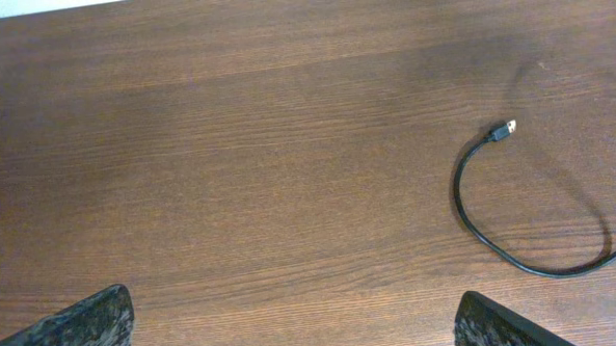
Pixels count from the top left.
Operator: What side-to-side motion aligns the claw with the small plug at column 502, row 131? Round it.
Robot: Right 22 cm.
Operator: How far does the hand need to go straight ahead to be even with the small plug at column 502, row 131? Round it.
Robot: 29 cm.
